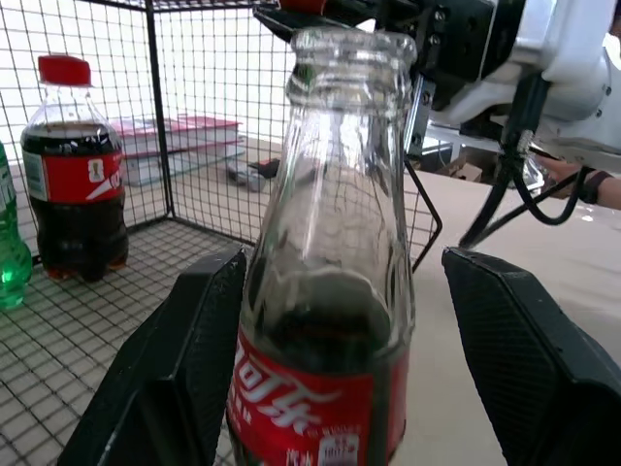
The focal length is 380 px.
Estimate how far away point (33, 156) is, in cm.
25.9
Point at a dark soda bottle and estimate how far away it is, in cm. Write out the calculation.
Position in the image: (72, 152)
Edges: (66, 55), (79, 275)
Size in pixels = √((79 - 66)² + (275 - 55)²) = 220 px
Real size ≈ 15.7 cm
Depth = focal length × real size / size in pixels = 380 × 15.7 / 220 = 27.1 cm
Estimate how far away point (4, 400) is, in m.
0.198
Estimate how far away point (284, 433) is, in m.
0.088
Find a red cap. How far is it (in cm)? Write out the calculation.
Position in the image: (63, 70)
Edges: (64, 55), (64, 84)
Size in pixels = 84 - 55 = 29 px
Real size ≈ 1.9 cm
Depth = focal length × real size / size in pixels = 380 × 1.9 / 29 = 24.9 cm
